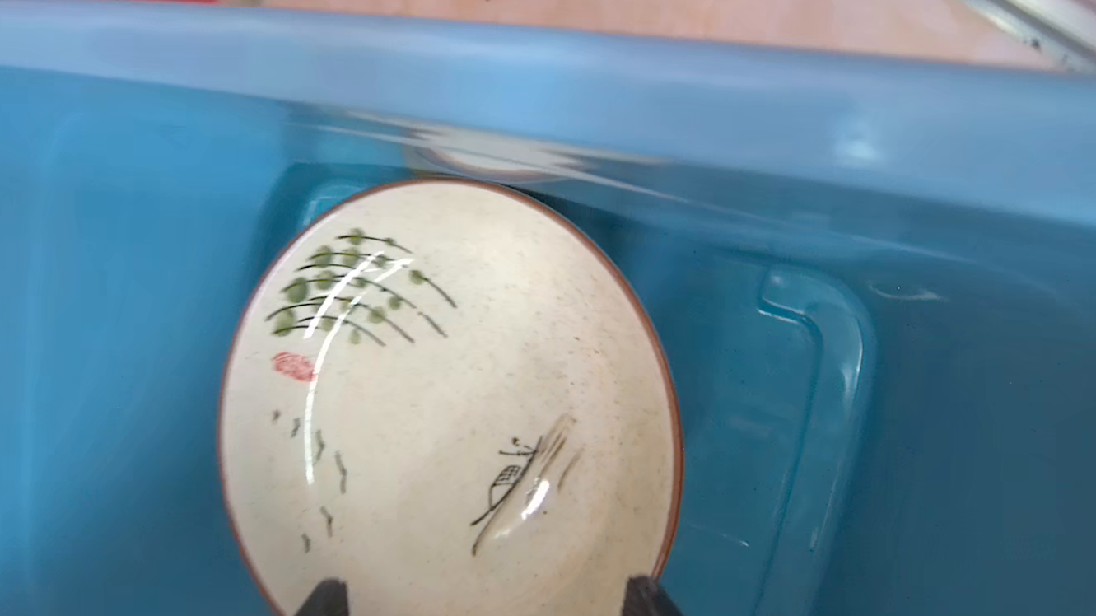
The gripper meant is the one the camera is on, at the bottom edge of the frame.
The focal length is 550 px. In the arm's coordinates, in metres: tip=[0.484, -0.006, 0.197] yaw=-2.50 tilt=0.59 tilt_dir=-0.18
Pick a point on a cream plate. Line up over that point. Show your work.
Cream plate: pixel (448, 446)
Going straight down, the gripper lands at: (609, 428)
Gap right in the picture ≈ -0.063 m
Gap up in the picture ≈ -0.013 m
Picture right, in the arm's axes = (cos(yaw), sin(yaw)) = (cos(-2.50), sin(-2.50)) = (-0.801, -0.598)
Picture up, in the arm's axes = (-sin(yaw), cos(yaw)) = (0.598, -0.801)
Move = gap right · picture right + gap up · picture up = -0.063 · (-0.801, -0.598) + (-0.013) · (0.598, -0.801) = (0.043, 0.048) m
New position = tip + move = (0.484, -0.006) + (0.043, 0.048) = (0.527, 0.042) m
Distance to move = √(0.043² + 0.048²) = 0.064 m
Lined up before the move (within 0.02 m)? 0.064 ≥ 0.02, so no
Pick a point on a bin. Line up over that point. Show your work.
Bin: pixel (285, 45)
Going straight down, the gripper lands at: (609, 428)
Gap right in the picture ≈ -0.034 m
Gap up in the picture ≈ 0.092 m
Picture right, in the arm's axes = (cos(yaw), sin(yaw)) = (cos(-2.50), sin(-2.50)) = (-0.801, -0.598)
Picture up, in the arm's axes = (-sin(yaw), cos(yaw)) = (0.598, -0.801)
Move = gap right · picture right + gap up · picture up = -0.034 · (-0.801, -0.598) + 0.092 · (0.598, -0.801) = (0.082, -0.053) m
New position = tip + move = (0.484, -0.006) + (0.082, -0.053) = (0.566, -0.059) m
Distance to move = √(0.082² + (-0.053)²) = 0.098 m
Lined up before the move (within 0.02 m)? 0.098 ≥ 0.02, so no
